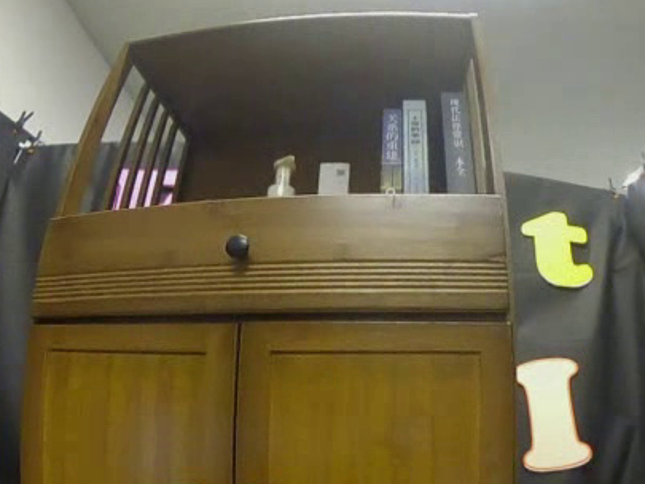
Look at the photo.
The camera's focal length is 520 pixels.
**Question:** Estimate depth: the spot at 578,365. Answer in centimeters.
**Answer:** around 113.0 centimeters

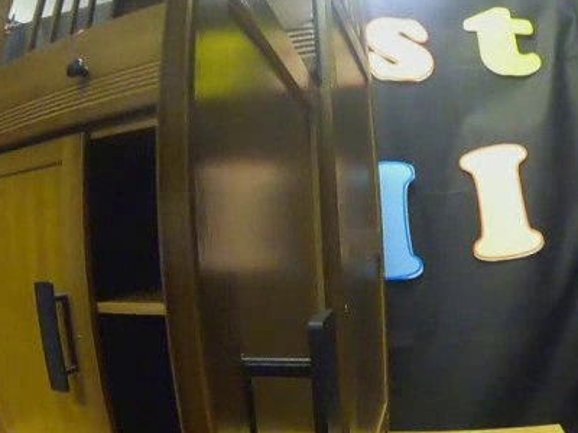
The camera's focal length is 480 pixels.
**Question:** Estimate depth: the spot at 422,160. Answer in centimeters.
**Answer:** around 107.2 centimeters

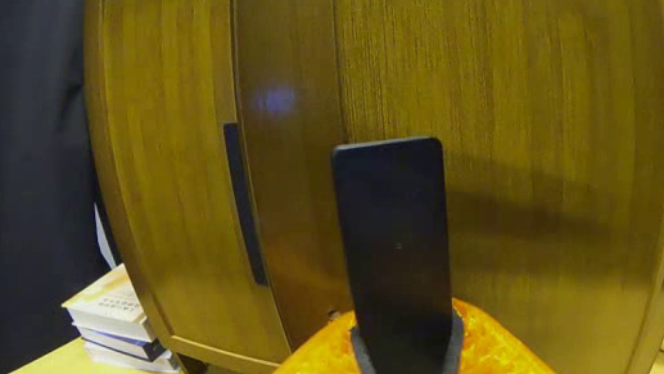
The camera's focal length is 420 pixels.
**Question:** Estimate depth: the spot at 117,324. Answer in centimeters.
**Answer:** around 51.5 centimeters

